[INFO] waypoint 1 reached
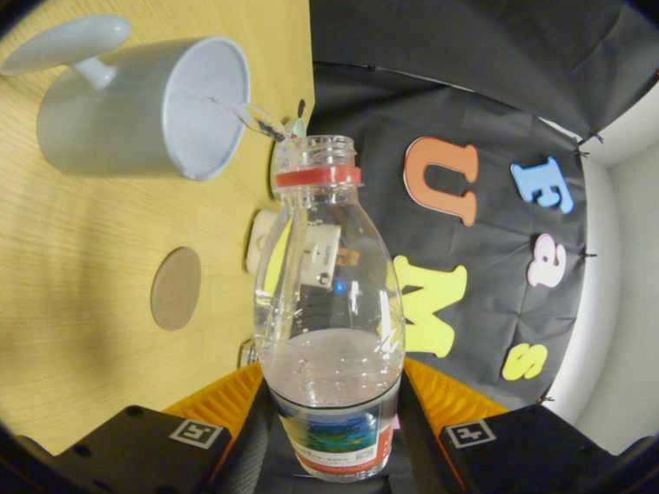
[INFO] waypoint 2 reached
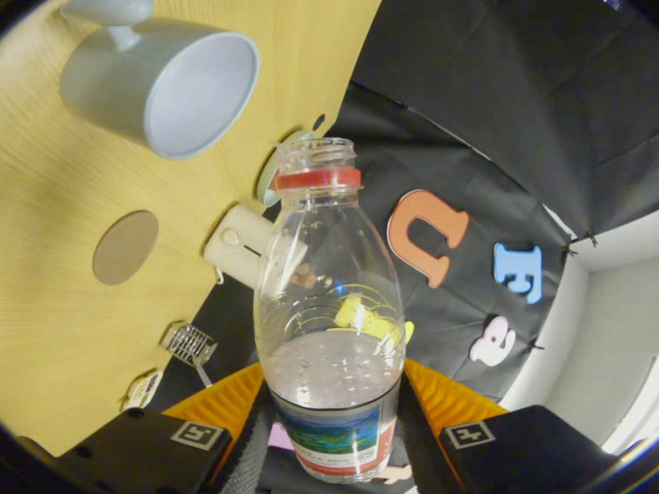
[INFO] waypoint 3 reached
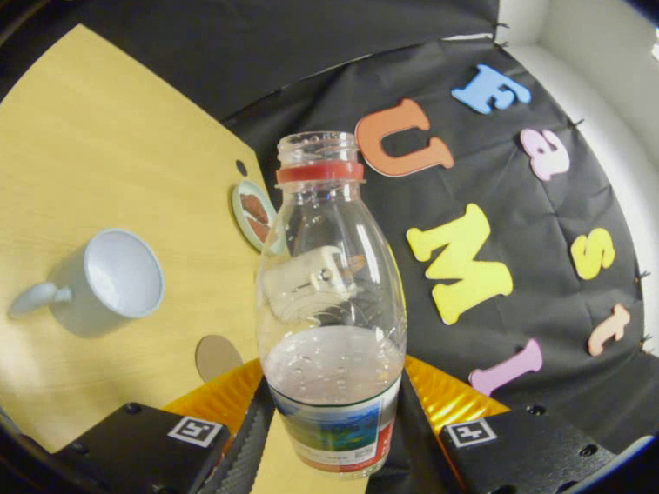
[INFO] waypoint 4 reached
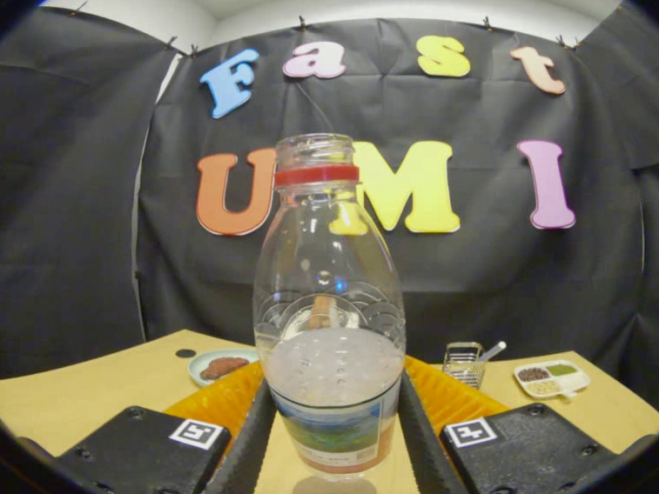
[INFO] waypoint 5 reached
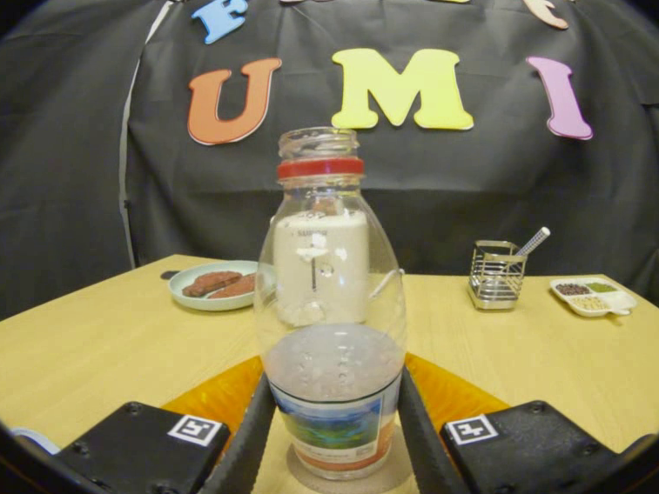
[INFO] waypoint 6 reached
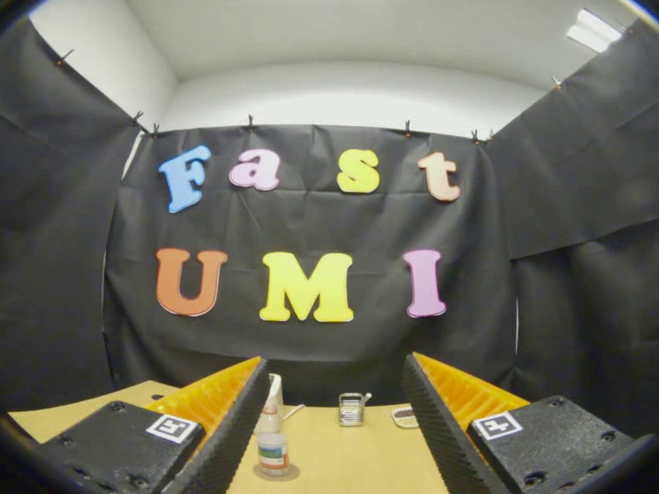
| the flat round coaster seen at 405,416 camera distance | 70.7 cm |
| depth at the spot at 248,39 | 197.7 cm |
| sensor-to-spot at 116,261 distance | 109.3 cm |
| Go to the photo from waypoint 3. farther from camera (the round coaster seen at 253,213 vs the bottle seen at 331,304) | the round coaster |
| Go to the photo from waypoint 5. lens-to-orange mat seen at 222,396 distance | 9.3 cm |
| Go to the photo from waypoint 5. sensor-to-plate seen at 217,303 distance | 42.1 cm |
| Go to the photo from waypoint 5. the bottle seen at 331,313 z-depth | 8.9 cm |
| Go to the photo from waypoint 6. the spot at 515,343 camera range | 97.3 cm |
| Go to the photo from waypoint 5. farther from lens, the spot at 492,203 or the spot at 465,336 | the spot at 492,203 |
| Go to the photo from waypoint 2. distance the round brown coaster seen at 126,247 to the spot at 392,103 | 110.0 cm |
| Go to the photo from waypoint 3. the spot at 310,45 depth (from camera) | 84.6 cm |
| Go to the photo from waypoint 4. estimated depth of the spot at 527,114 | 64.4 cm |
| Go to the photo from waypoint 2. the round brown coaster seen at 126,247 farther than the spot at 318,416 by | 21.2 cm |
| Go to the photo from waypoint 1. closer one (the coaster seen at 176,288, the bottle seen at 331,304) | the bottle |
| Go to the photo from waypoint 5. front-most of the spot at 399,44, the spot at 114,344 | the spot at 114,344 |
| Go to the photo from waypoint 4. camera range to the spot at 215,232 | 87.2 cm |
